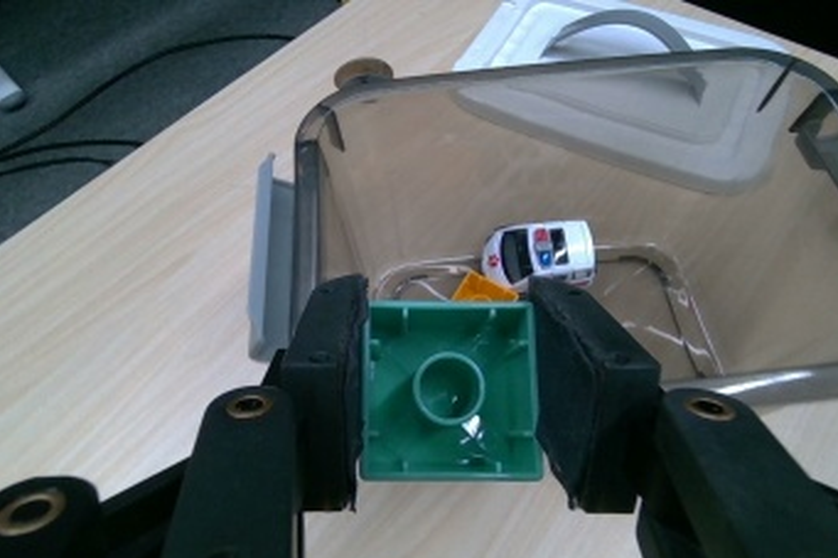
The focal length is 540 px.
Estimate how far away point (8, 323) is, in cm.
34.5
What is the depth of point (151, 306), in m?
0.34
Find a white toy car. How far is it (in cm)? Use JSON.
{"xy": [544, 249], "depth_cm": 29.5}
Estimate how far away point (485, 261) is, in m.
0.32
